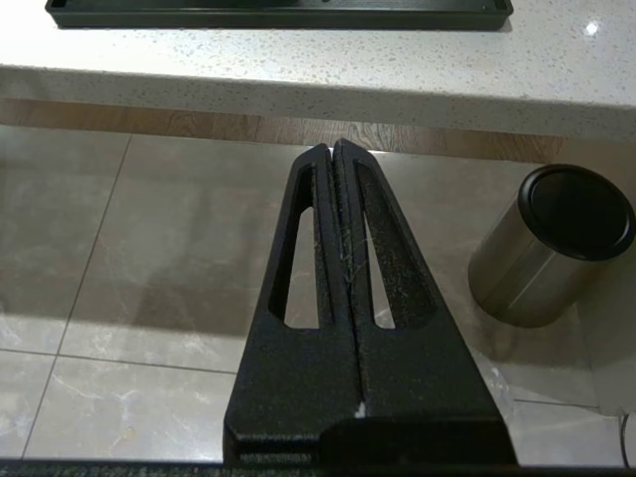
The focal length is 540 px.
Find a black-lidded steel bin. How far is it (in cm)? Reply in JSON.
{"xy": [549, 246], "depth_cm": 92.6}
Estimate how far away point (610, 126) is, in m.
0.40
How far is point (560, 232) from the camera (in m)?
0.93
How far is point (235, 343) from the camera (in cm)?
112.2
